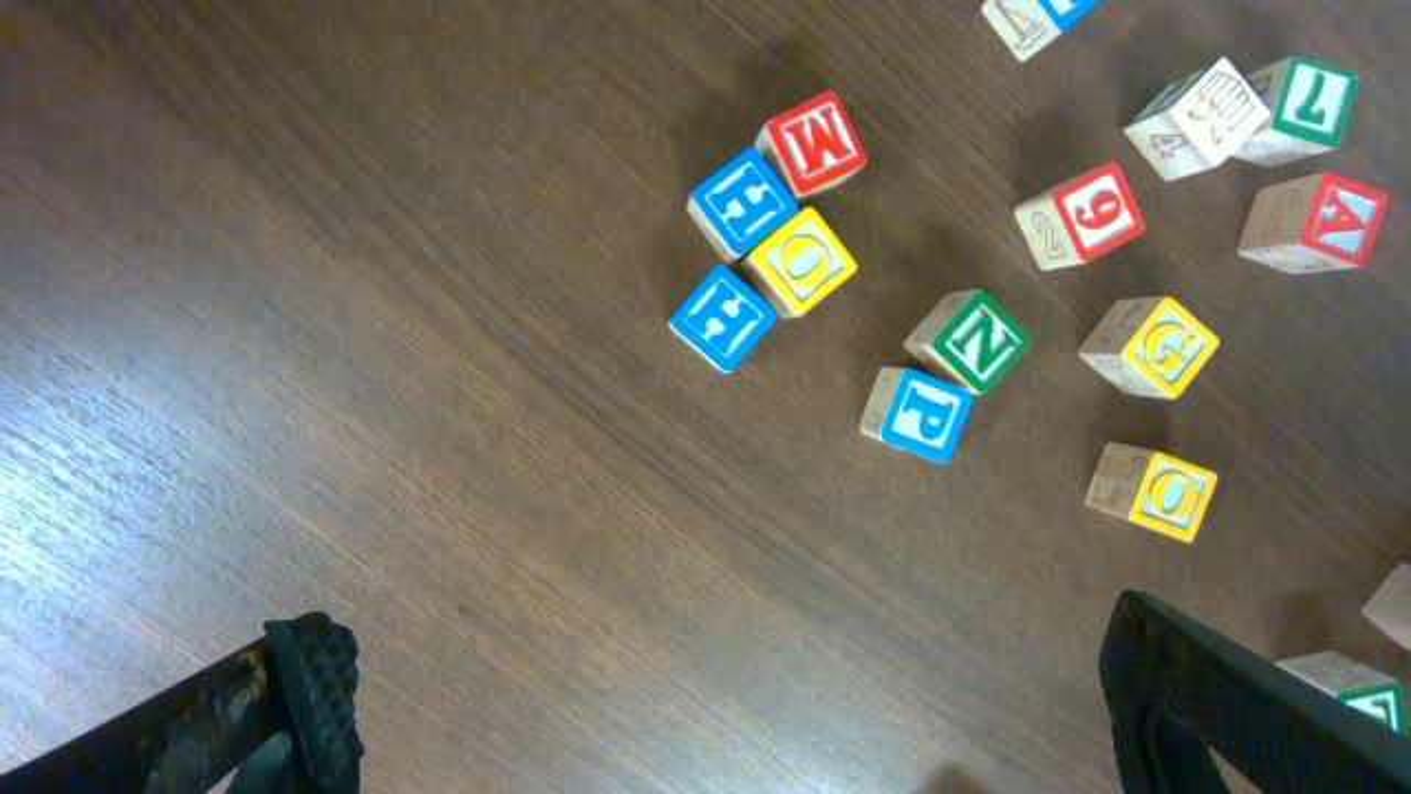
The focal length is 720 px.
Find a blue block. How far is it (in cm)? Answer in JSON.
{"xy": [728, 318], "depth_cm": 27.1}
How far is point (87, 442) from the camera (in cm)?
28.7
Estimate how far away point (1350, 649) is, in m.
0.332
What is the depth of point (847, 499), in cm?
31.1
